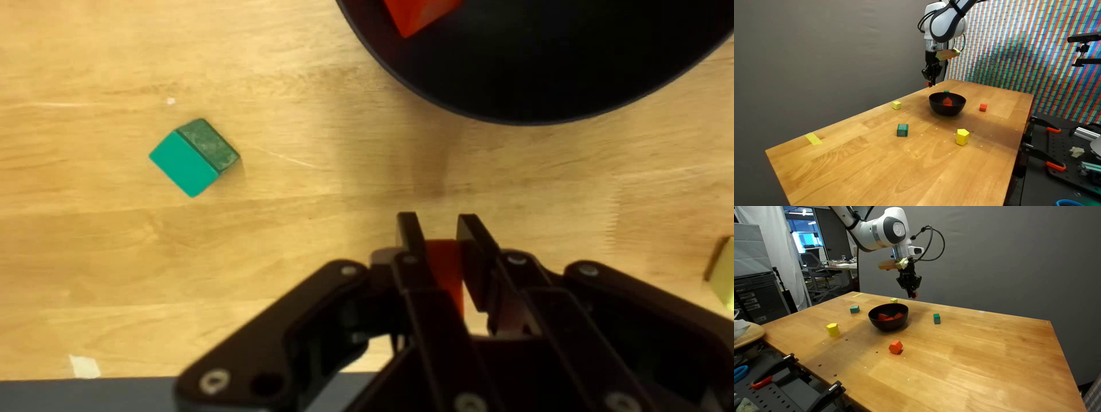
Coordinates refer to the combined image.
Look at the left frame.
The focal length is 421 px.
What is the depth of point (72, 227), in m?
0.290
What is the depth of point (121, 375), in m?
0.344
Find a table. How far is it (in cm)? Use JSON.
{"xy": [275, 258], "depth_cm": 28.6}
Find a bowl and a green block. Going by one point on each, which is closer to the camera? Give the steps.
Bowl: pixel (539, 91), depth ≈ 18.3 cm
Green block: pixel (192, 157), depth ≈ 22.4 cm
Depths: 18.3 < 22.4
Closer: bowl
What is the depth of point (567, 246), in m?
0.264
